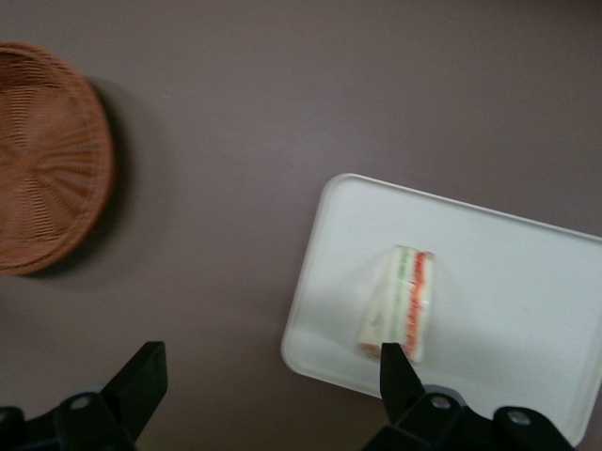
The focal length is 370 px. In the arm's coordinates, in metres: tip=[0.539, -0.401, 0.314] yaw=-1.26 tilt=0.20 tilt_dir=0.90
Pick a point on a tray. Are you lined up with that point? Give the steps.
Tray: pixel (513, 335)
Going straight down, the gripper lands at: (319, 270)
Error right in the image ≈ 0.238 m
Error up in the image ≈ -0.081 m
Image right, in the arm's axes = (cos(yaw), sin(yaw)) = (cos(-1.26), sin(-1.26)) = (0.306, -0.952)
Image up, in the arm's axes = (-sin(yaw), cos(yaw)) = (0.952, 0.306)
Move = error right × image right + error up × image up = 0.238 × (0.306, -0.952) + (-0.081) × (0.952, 0.306) = (-0.004, -0.251) m
Goal = tip + move = (0.539, -0.401) + (-0.004, -0.251) = (0.535, -0.652) m
Length of the move = √((-0.004)² + (-0.251)²) = 0.251 m
Lined up (within 0.02 m)? 0.251 ≥ 0.02, so no
